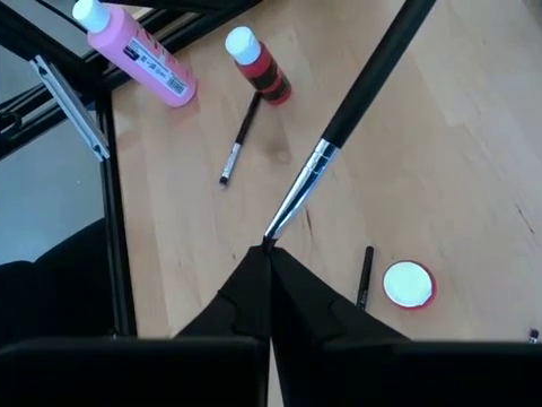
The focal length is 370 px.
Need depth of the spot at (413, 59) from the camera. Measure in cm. 36.7 centimeters.
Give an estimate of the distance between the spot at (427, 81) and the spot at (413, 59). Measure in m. 0.028 meters.
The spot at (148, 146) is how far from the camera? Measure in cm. 47.3 centimeters.
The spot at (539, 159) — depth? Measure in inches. 12.2 inches.
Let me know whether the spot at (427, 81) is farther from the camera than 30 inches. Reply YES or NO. NO.
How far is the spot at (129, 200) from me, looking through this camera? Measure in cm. 46.5 centimeters.
